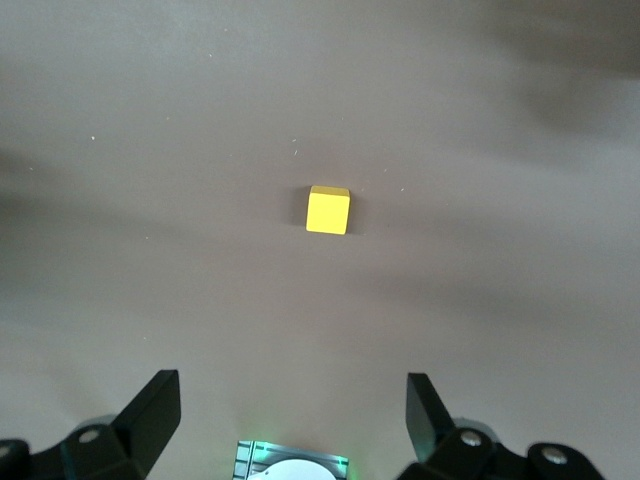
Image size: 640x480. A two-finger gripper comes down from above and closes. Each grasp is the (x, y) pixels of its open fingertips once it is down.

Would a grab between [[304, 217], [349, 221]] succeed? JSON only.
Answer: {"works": true}

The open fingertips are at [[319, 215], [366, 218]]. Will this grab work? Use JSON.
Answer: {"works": false, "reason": "finger_hits_object"}

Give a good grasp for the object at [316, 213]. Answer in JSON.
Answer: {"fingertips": [[301, 204], [355, 210]]}

